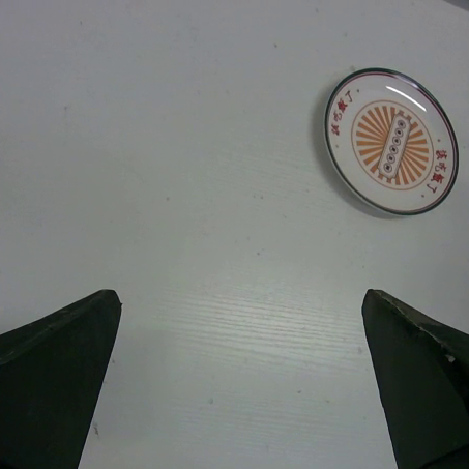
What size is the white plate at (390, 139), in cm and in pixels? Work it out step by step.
Actual span ≈ 17.3 cm
Edges: (356, 72), (425, 210)
Span in the image = sqrt((425 - 356)^2 + (210 - 72)^2) = 154 px
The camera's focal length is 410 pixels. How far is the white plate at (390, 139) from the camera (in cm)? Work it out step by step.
Distance from the camera = focal length * actual span / span in the image = 410 * 17.3 / 154 = 46.1 cm
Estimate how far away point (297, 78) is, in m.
0.441
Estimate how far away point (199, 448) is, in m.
0.340
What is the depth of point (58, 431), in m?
0.104
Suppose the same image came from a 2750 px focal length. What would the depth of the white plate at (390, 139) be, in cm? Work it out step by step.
Distance from the camera = focal length * actual span / span in the image = 2750 * 17.3 / 154 = 308.9 cm
